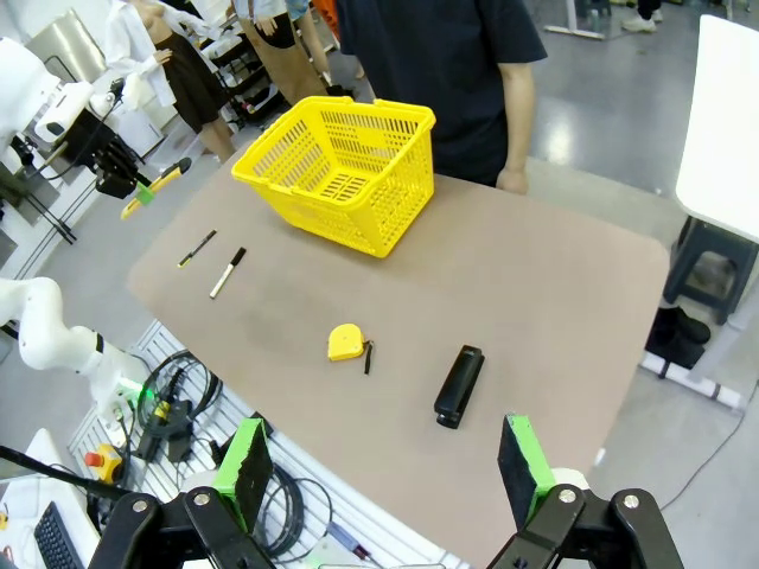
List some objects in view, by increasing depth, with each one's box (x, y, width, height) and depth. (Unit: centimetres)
black stapler: [434, 345, 51, 84]; 56.6 cm
yellow tape measure: [327, 324, 37, 38]; 70.3 cm
red emergency stop button: [84, 453, 20, 14]; 82.7 cm
yellow plastic basket: [232, 97, 203, 160]; 96.9 cm
dark plastic stool: [663, 217, 96, 108]; 117.8 cm
black shoe: [653, 307, 57, 37]; 124.5 cm
black shoe: [645, 327, 59, 42]; 130.5 cm

